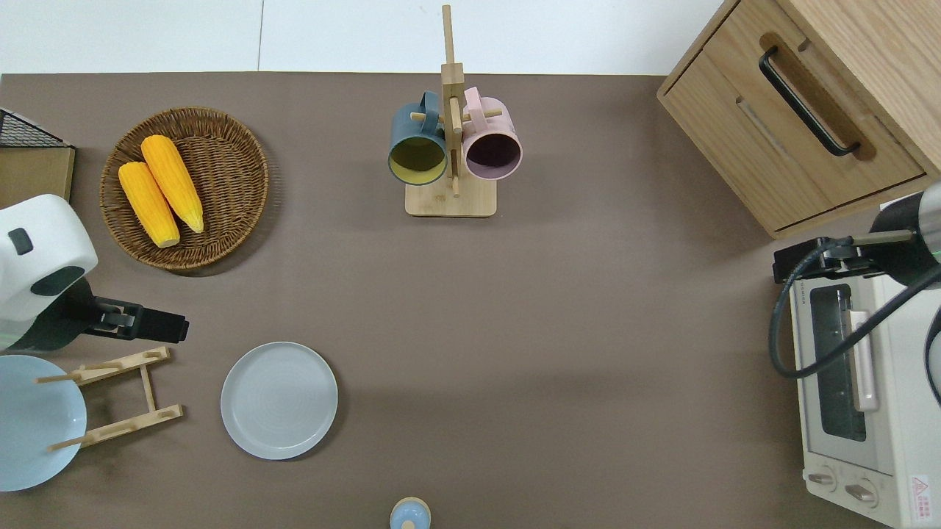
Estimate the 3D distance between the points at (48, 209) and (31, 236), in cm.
2.1
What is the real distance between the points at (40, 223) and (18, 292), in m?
0.05
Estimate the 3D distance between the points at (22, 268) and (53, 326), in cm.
7.0
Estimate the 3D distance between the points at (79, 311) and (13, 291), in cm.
7.8
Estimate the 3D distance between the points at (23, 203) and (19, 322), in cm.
8.1
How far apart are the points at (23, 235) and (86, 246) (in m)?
0.04
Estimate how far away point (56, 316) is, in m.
0.38
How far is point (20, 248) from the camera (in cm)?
33.7
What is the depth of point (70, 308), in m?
0.39
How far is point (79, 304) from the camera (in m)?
0.40
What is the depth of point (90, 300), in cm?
41.4
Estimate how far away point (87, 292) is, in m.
0.41
